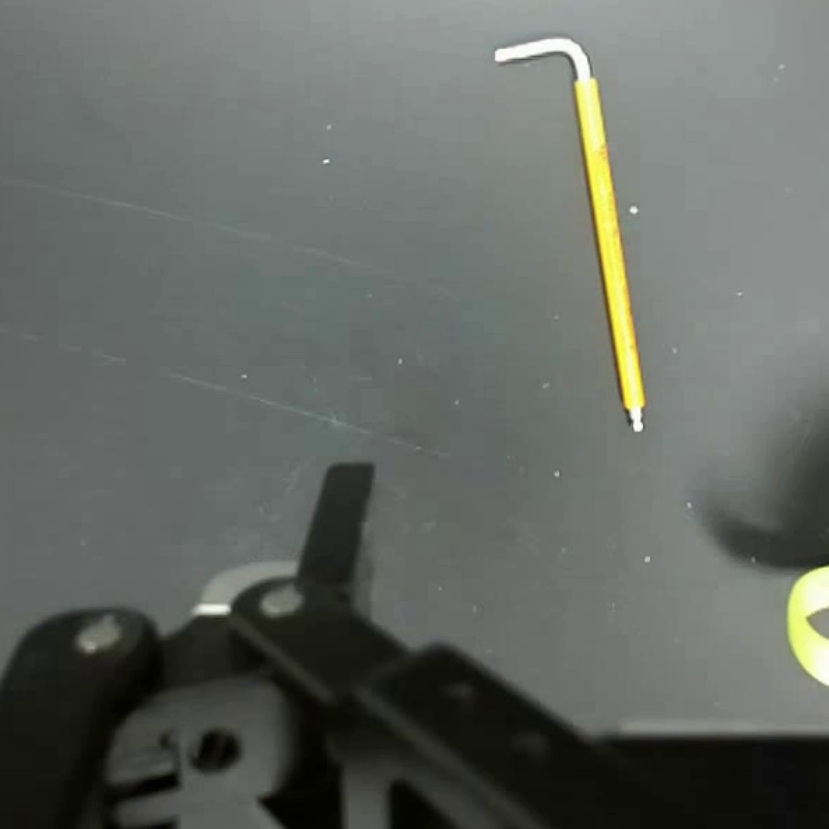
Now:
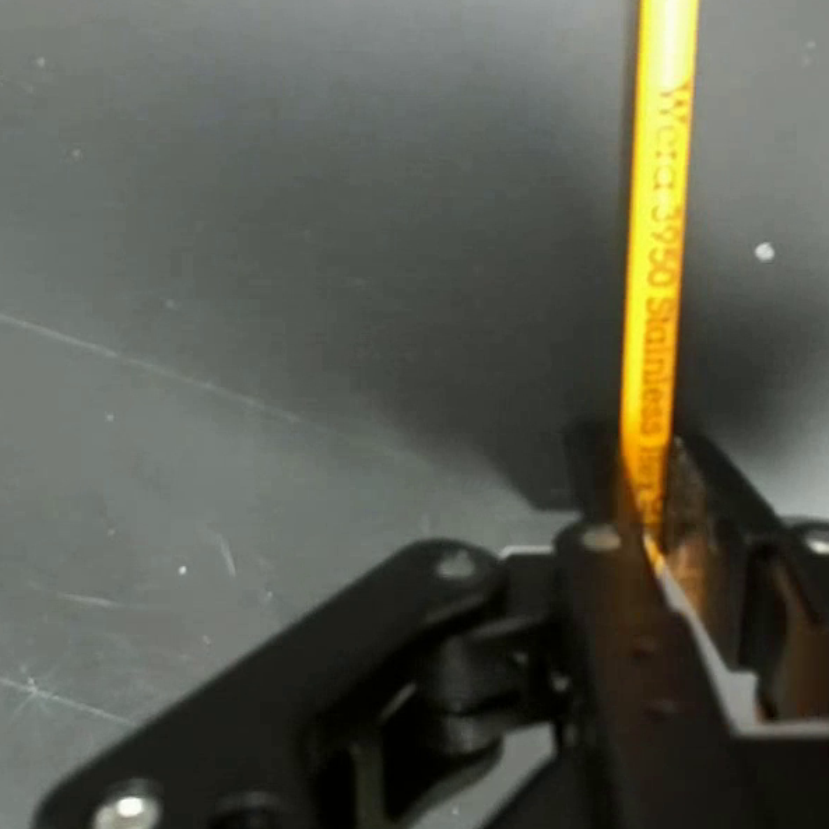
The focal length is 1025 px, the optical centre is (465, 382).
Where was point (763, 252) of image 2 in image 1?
[633, 210]
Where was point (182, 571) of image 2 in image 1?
[399, 361]
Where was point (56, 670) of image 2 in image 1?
[345, 412]
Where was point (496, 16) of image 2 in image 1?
[525, 126]
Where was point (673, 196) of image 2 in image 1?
[607, 189]
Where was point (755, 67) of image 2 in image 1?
[626, 140]
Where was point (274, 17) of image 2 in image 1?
[439, 131]
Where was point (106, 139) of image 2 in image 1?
[373, 181]
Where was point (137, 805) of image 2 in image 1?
on the gripper
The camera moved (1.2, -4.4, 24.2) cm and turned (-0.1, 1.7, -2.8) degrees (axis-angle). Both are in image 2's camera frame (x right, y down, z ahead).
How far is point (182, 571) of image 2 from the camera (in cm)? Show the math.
Match in image 1: (399, 361)
Lens distortion: small
With the camera's turn undone = (399, 361) rotated by (0.1, -1.7, 2.8) degrees = (370, 355)
Parallax in y = 355 - 571 = -216 px
Pixels from centre = 355 - 382 = -27 px
Depth = (focal length * move down - pixels from centre * move ahead) / parallax = (1025 * (-4.4) - (-27) * 24.2) / (-216) = (-4510 - (-653.4)) / (-216) = -3856.6 / (-216) = 17.9 cm
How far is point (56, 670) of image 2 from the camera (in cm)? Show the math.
Match in image 1: (345, 412)
Lens distortion: small
With the camera's turn undone = (345, 412) rotated by (0.1, -1.7, 2.8) degrees = (313, 404)
Parallax in y = 404 - 670 = -266 px
Pixels from centre = 404 - 382 = 22 px
Depth = (focal length * move down - pixels from centre * move ahead) / parallax = (1025 * (-4.4) - 22 * 24.2) / (-266) = (-4510 - 532.4) / (-266) = -5042.4 / (-266) = 19.0 cm
